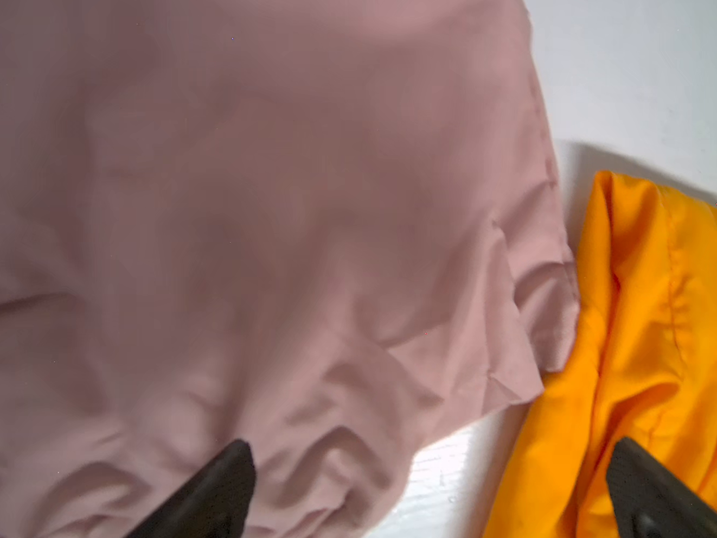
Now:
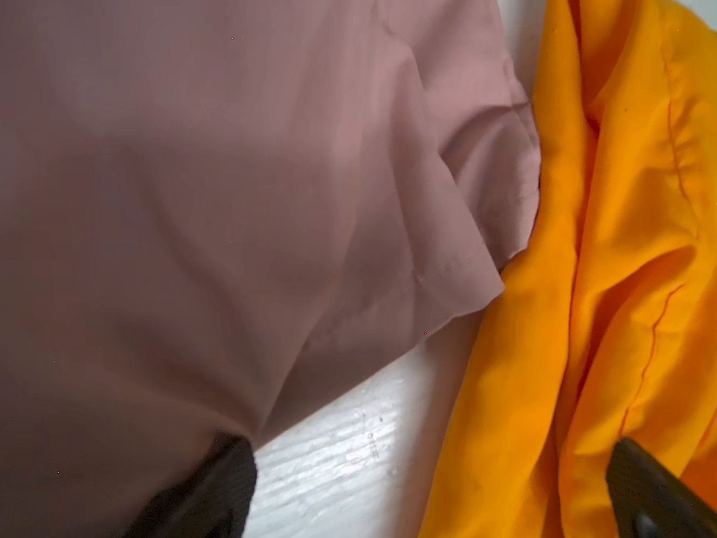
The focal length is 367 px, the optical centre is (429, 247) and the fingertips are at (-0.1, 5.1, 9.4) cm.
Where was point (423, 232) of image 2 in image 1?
[498, 347]
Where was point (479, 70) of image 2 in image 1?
[543, 240]
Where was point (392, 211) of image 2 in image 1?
[480, 331]
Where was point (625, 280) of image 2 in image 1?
[630, 397]
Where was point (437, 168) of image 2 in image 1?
[511, 309]
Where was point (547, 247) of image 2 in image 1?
[577, 369]
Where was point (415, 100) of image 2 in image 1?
[500, 262]
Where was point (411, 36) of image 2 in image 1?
[501, 218]
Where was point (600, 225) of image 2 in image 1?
[616, 357]
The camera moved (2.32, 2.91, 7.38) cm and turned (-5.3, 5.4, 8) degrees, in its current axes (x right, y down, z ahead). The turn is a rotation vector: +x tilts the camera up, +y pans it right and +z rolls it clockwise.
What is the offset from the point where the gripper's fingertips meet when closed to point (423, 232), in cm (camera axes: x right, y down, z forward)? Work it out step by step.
Same point in image 1: (498, 347)
Lens distortion: small, but non-square pixels can throw off triangulation
Depth ≈ 11.8 cm
Right of the camera = (x − centre x) × depth ÷ focal length = (423 − 429) × 11.8 ÷ 367 = -0.2 cm
Down from the camera = (y − centre y) × depth ÷ focal length = (232 − 247) × 11.8 ÷ 367 = -0.5 cm
From the fingertips = (right, down, depth) − fingertips = (-0.2, -0.5, 11.8) − (-0.1, 5.1, 9.4) = (-0.1, -5.6, 2.4) cm
Between the fingers? no
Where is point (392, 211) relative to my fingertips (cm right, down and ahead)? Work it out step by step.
Same point in image 1: (480, 331)
Lens distortion: small, but non-square pixels can throw off triangulation
Depth ≈ 11.7 cm
Right of the camera = (x − centre x) × depth ÷ focal length = (392 − 429) × 11.7 ÷ 367 = -1.2 cm
Down from the camera = (y − centre y) × depth ÷ focal length = (211 − 247) × 11.7 ÷ 367 = -1.1 cm
From the fingertips = (right, down, depth) − fingertips = (-1.2, -1.1, 11.7) − (-0.1, 5.1, 9.4) = (-1.1, -6.2, 2.3) cm
Between the fingers? no
